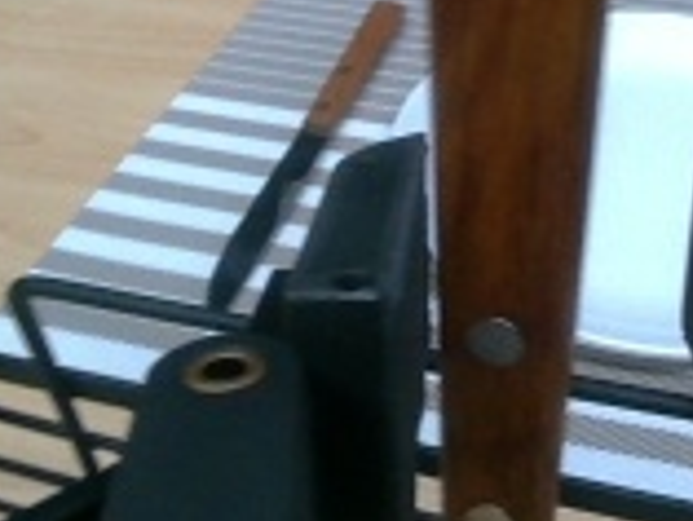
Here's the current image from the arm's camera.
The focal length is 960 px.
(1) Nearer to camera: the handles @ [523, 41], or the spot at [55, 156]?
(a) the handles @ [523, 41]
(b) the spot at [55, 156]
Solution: a
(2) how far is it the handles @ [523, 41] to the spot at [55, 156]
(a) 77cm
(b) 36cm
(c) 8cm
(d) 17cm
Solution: b
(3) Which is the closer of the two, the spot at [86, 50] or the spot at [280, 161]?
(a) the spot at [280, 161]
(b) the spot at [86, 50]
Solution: a
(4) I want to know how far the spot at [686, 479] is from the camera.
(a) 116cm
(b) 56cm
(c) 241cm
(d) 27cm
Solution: d
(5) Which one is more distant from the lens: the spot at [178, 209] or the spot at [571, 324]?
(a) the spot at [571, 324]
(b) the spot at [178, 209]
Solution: b
